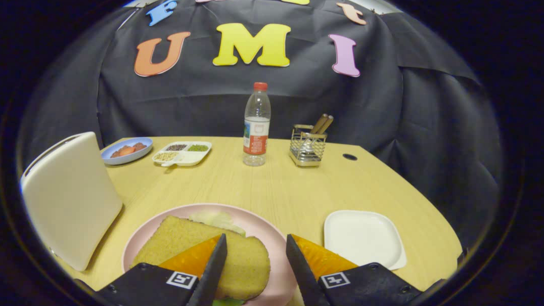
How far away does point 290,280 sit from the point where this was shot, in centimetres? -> about 11.6 cm
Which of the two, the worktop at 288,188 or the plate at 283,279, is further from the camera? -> the worktop
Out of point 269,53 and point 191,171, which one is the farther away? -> point 269,53
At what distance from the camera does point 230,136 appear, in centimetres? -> about 73.8 cm
